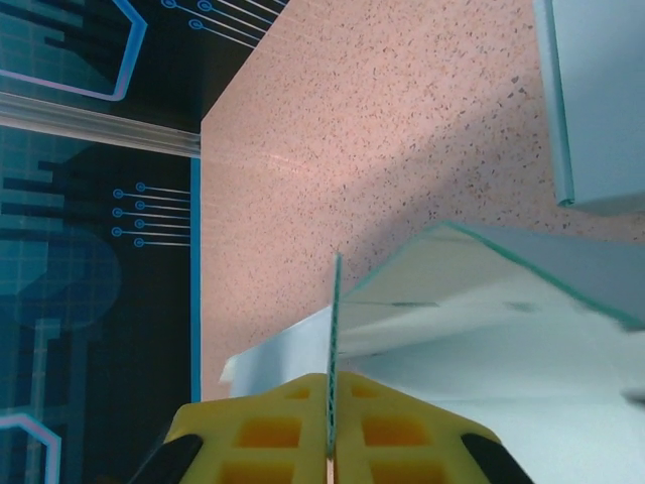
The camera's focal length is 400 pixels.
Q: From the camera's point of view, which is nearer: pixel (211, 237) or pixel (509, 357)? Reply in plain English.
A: Depth-wise, of pixel (211, 237) and pixel (509, 357), the nearer is pixel (509, 357).
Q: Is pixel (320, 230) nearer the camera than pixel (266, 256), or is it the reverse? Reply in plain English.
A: Between pixel (320, 230) and pixel (266, 256), the one that comes first in depth is pixel (320, 230).
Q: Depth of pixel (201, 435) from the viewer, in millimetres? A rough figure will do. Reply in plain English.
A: Pixel (201, 435) has a depth from the camera of 64 mm.
